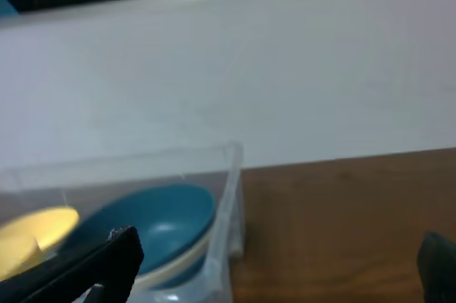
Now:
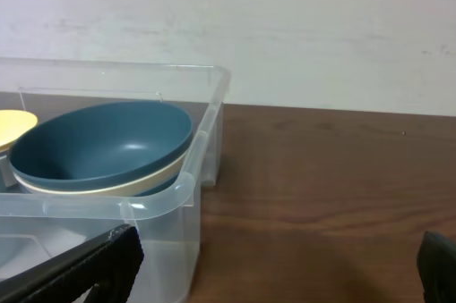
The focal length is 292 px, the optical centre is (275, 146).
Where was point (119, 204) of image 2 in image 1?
[156, 299]
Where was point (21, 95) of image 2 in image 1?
[62, 192]
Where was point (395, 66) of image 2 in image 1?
[399, 109]
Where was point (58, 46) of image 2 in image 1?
[91, 142]
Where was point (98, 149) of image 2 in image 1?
hidden
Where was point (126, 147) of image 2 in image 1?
[158, 229]
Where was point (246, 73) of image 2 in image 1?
[260, 138]
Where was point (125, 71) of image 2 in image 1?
[151, 159]
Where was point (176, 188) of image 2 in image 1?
[205, 274]
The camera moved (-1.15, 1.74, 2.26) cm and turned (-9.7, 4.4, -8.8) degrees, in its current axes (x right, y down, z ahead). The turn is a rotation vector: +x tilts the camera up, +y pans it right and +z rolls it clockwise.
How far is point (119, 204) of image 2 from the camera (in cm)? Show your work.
Same point in image 1: (156, 299)
Lens distortion: small
With the camera's turn undone = (156, 299) rotated by (9.7, -4.4, 8.8) degrees = (120, 225)
Shift in y = 225 - 204 = 21 px
Pixels from centre = 225 - 146 = 79 px
Depth = (focal length * move down - pixels from centre * move ahead) / shift = (292 * 1.74 - 79 * 2.26) / 21 = (508.08 - 178.54) / 21 = 329.54 / 21 = 15.7 cm
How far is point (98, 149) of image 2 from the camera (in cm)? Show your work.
Same point in image 1: hidden, so can't triangulate
Estimated depth ~ 35.0 cm
